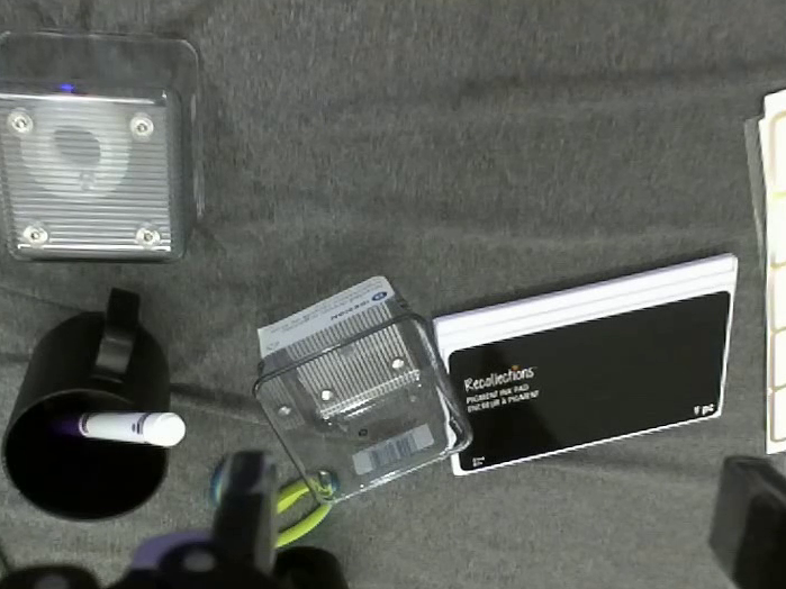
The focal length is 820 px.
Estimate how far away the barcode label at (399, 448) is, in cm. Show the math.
Physical span ≈ 5.3 cm
Edges: (354, 468), (432, 434)
Span in pixels = √((432 − 354)² + (468 − 434)²) = 85 px
Depth = focal length × physical span / span in pixels = 820 × 5.3 / 85 = 51.1 cm
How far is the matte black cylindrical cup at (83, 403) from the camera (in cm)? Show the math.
Physical span ≈ 7.5 cm
Edges: (15, 403), (166, 405)
Span in pixels = √((166 − 15)² + (405 − 403)²) = 151 px
Depth = focal length × physical span / span in pixels = 820 × 7.5 / 151 = 40.7 cm
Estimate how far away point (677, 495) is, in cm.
64.0
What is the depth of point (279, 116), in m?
0.449
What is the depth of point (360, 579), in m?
0.647
